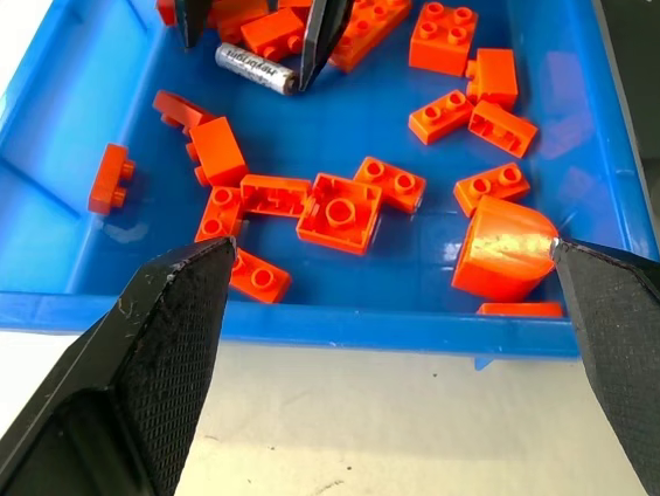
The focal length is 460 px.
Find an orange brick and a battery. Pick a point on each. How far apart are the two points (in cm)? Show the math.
Orange brick: pixel (444, 31), depth ≈ 23.3 cm
Battery: pixel (231, 57), depth ≈ 23.3 cm
Offset in the image plane ≈ 10.9 cm
Depth offset = 23.3 - 23.3 = 0.0 cm
Total distance = √(offset in the image plane² + depth offset²) = √(10.9² + 0.0²) = 10.9 cm
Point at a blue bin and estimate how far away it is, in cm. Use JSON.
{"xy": [55, 262], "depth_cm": 18.2}
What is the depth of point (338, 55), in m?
0.237
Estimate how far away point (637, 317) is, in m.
0.069
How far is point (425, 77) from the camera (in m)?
0.240
